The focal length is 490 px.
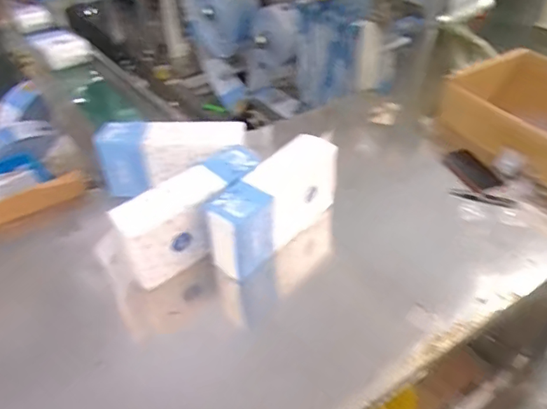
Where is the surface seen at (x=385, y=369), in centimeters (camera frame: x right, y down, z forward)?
(19.2, 28.3, 83.5)

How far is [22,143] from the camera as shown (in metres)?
1.863

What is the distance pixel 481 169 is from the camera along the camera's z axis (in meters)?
1.218

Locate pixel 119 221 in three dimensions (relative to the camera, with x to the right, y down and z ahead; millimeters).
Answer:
(-271, 31, 855)

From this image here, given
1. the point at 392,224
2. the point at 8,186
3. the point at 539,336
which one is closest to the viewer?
the point at 392,224

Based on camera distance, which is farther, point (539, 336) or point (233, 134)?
point (539, 336)

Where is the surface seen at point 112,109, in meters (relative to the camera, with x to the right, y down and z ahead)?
(-0.859, -0.509, 2.604)

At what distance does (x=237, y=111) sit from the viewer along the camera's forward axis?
2.622 m

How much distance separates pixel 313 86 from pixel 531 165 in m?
1.276

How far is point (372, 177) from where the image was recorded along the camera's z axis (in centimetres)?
122.2

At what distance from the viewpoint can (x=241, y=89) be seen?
2.792 metres

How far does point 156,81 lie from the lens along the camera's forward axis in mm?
2542

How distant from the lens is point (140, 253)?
2.874 feet

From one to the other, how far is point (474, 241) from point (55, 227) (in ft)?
3.125

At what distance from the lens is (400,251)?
1.130 metres

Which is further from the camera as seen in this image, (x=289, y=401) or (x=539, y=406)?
(x=539, y=406)

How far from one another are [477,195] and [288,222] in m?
0.457

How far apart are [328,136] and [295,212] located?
0.665 ft

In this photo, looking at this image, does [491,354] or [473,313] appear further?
[491,354]

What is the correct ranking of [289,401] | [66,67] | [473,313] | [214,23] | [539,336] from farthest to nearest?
1. [214,23]
2. [66,67]
3. [539,336]
4. [473,313]
5. [289,401]

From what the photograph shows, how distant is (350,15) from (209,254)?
1.247m

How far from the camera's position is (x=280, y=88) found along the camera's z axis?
2738 mm

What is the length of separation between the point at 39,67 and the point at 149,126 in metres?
1.219
